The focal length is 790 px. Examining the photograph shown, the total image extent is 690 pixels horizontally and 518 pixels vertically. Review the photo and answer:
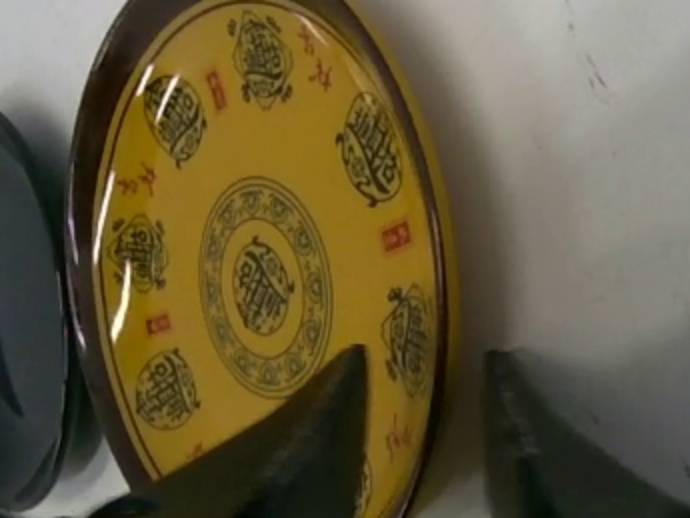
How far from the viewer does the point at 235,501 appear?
0.259 feet

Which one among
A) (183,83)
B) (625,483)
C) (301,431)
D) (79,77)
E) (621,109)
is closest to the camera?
(625,483)

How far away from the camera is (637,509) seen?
7.2 centimetres

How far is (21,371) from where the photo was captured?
1.002 feet

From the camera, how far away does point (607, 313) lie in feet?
0.42

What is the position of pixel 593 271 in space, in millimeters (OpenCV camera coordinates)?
(42, 2, 129)

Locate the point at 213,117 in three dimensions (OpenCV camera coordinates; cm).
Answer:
(-3.0, -3.3, 18.9)

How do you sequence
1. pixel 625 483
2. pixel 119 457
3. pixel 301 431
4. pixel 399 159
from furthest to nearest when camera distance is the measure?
pixel 119 457, pixel 399 159, pixel 301 431, pixel 625 483

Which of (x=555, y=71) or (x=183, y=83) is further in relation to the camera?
(x=183, y=83)

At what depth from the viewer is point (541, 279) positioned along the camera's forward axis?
0.14 metres

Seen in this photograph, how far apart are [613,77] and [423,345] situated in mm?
58

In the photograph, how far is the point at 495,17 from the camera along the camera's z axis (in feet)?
0.46

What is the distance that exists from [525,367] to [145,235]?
117 mm

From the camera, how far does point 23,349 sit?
0.30 meters

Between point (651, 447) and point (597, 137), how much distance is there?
0.05 m

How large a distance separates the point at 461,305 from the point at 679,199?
1.92 inches

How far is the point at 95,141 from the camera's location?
222 mm

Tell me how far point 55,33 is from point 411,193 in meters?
0.18

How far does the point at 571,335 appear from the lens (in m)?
0.13

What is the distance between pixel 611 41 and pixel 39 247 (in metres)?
0.21

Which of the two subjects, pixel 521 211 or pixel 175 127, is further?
pixel 175 127

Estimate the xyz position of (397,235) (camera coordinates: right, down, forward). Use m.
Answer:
(0.010, -0.004, 0.149)

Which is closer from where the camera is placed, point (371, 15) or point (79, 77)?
point (371, 15)
